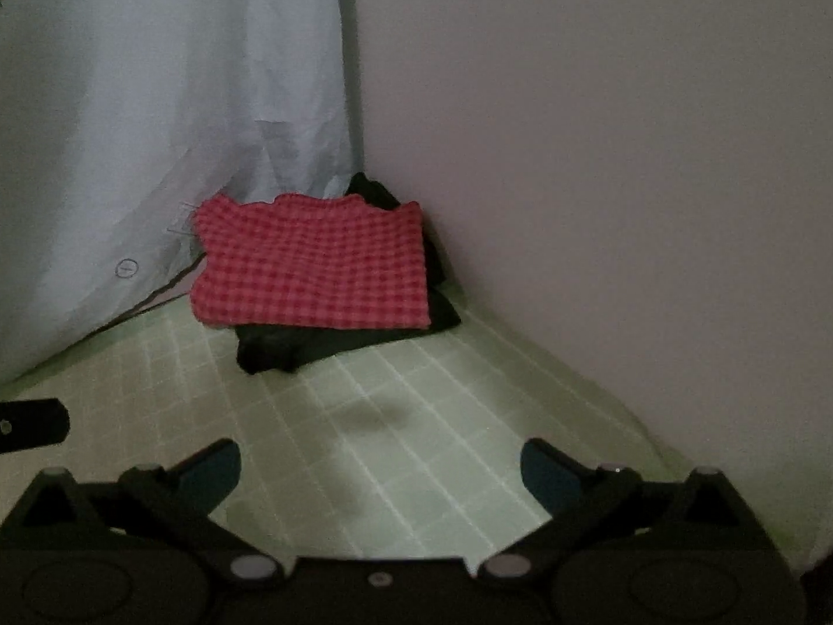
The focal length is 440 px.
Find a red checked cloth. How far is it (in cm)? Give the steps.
Position in the image: (295, 259)
Endpoints: (206, 259), (424, 263)
Span in the image = sqrt((424 - 206)^2 + (263 - 259)^2) = 218 px
Actual span: about 22.1 cm
Depth = focal length * actual span / span in the image = 440 * 22.1 / 218 = 44.6 cm
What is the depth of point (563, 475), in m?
0.097
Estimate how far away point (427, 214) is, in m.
0.478
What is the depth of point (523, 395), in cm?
34.3
